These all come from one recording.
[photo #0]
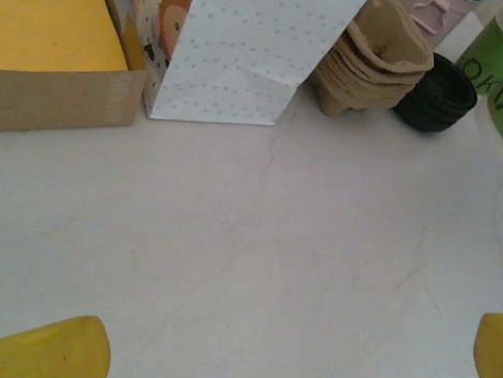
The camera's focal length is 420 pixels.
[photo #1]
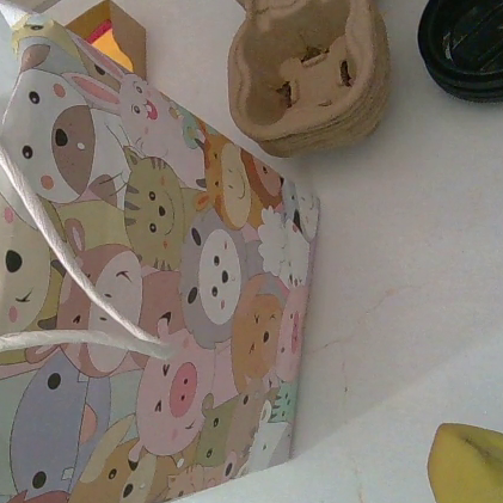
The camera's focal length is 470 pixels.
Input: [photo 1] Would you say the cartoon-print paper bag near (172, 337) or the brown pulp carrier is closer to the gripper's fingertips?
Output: the cartoon-print paper bag
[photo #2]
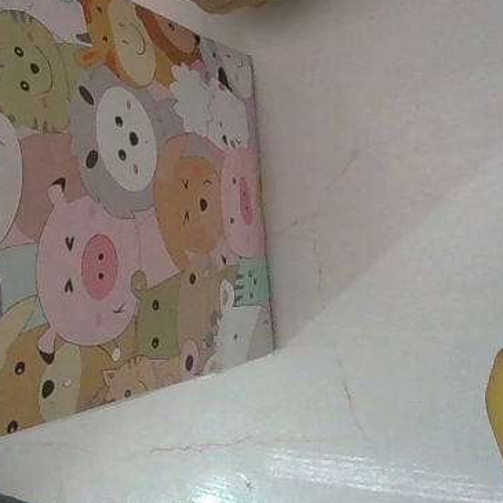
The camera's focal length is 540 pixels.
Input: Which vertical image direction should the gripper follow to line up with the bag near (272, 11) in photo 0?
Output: up
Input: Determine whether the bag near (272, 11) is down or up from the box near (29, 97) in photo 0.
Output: up
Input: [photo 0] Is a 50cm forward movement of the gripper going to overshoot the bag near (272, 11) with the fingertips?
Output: yes
